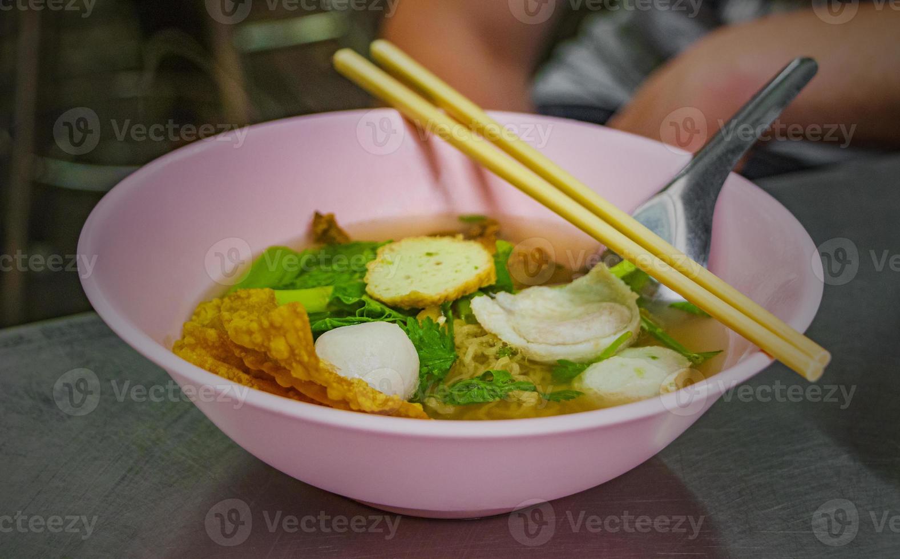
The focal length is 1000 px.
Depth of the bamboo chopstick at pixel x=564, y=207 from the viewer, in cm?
27.1 centimeters
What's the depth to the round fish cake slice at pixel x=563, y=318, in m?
0.277 meters
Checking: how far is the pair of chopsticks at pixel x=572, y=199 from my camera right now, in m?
0.283 meters
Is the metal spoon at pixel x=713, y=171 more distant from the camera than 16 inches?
no
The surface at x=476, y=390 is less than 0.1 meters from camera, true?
no
